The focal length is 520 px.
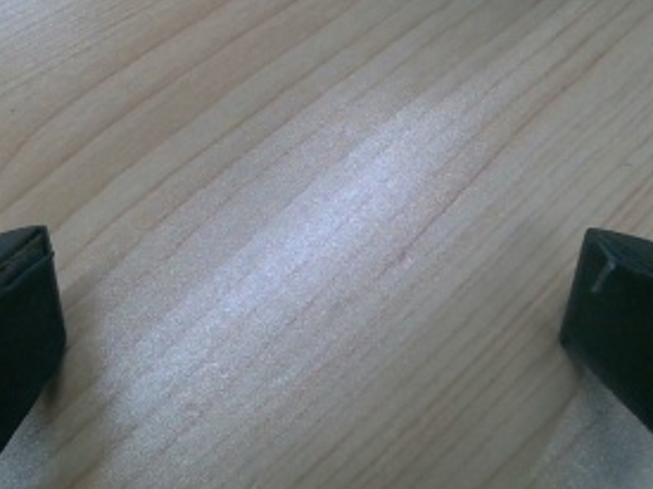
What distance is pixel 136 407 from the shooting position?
0.090m

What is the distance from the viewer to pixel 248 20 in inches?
5.05

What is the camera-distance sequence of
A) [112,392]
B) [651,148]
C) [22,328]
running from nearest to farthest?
[22,328]
[112,392]
[651,148]

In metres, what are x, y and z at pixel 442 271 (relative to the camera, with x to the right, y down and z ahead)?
(0.023, 0.006, 0.107)

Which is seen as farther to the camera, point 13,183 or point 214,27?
point 214,27

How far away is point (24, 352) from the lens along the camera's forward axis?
70 mm

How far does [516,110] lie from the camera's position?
0.410ft

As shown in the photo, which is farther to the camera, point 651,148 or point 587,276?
point 651,148

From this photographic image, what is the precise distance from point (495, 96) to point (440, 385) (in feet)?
0.230

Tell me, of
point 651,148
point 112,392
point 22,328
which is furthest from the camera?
point 651,148

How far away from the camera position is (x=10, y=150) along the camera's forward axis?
10.7 centimetres

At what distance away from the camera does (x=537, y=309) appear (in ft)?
0.346

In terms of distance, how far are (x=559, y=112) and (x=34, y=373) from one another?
0.122 m

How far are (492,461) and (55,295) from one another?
80 mm

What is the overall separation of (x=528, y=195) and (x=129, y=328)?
88 mm

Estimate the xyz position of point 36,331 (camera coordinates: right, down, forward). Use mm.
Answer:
(-43, 13, 73)

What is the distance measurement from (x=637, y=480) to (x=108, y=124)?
0.412 feet

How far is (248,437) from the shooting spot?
0.295 ft

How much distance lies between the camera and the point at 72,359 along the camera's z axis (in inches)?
3.60

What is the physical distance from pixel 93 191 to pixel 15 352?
0.046m

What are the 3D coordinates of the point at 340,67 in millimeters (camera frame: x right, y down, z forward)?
(3, -42, 125)

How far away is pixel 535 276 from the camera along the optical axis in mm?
108

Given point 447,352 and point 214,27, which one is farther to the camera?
point 214,27
